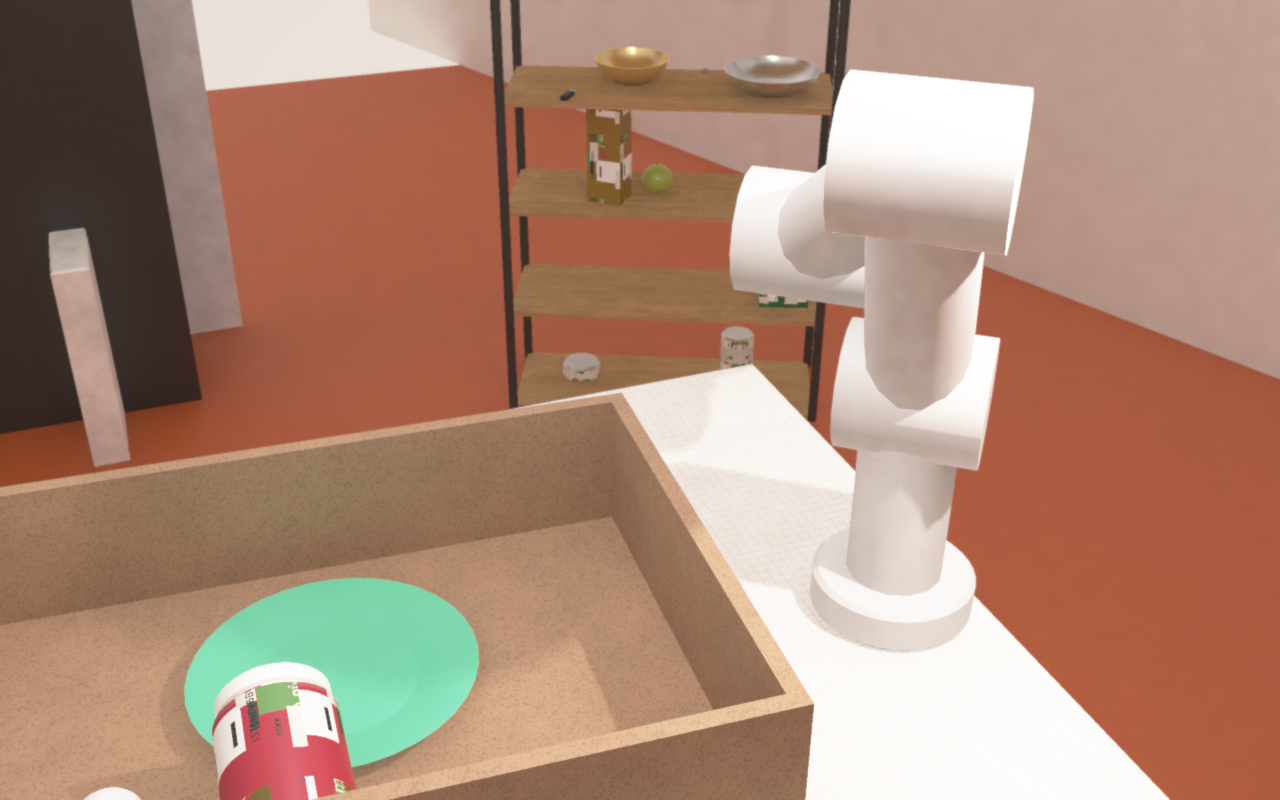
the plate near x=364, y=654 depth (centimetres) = 104.1
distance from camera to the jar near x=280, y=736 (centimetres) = 84.1
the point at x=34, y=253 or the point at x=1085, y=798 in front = point at x=1085, y=798
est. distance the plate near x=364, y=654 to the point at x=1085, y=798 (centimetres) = 53.0
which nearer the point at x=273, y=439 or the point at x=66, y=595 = point at x=66, y=595
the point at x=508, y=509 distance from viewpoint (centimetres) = 117.0
